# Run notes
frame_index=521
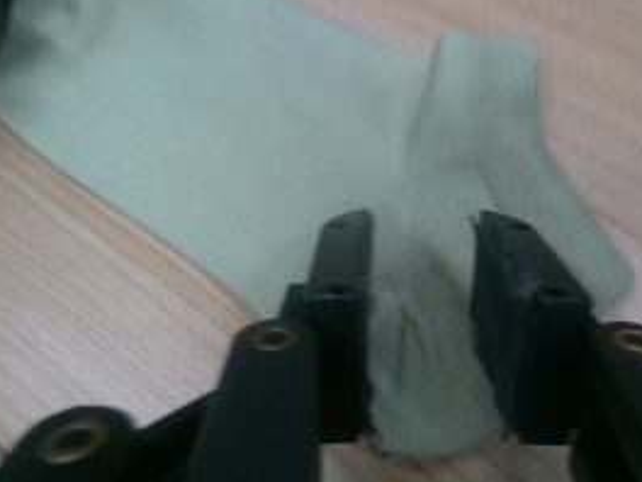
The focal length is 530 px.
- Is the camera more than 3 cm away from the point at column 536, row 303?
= yes
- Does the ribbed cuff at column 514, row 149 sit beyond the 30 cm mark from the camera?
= no
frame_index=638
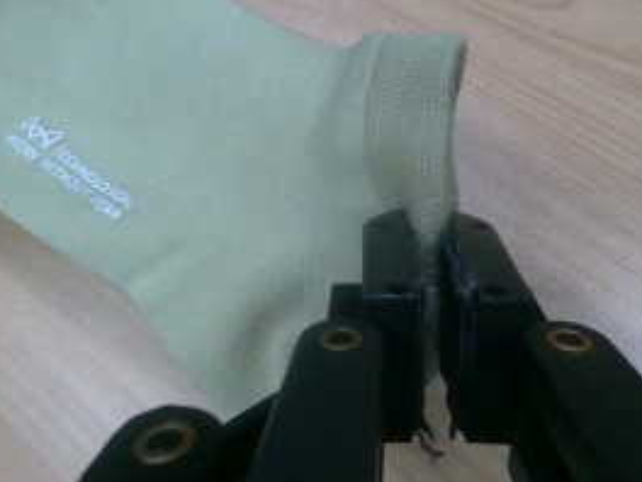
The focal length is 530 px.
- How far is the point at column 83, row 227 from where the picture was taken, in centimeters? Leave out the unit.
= 13.2
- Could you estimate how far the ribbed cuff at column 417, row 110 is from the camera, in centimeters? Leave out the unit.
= 10.1
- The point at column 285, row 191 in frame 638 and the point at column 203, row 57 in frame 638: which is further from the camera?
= point at column 203, row 57 in frame 638
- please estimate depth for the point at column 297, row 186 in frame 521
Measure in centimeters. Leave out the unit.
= 11.9
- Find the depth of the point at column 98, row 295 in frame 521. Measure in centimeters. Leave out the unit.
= 13.2
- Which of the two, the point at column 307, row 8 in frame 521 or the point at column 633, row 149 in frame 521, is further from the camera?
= point at column 307, row 8 in frame 521
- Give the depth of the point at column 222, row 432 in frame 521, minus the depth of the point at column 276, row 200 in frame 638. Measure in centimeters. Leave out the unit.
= -6.7
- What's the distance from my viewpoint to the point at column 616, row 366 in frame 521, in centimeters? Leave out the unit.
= 6.2
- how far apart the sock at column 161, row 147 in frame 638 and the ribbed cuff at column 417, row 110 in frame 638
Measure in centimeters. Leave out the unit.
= 6.8
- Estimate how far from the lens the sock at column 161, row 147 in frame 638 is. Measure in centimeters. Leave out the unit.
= 13.7
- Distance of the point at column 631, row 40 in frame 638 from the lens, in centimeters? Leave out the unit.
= 16.8
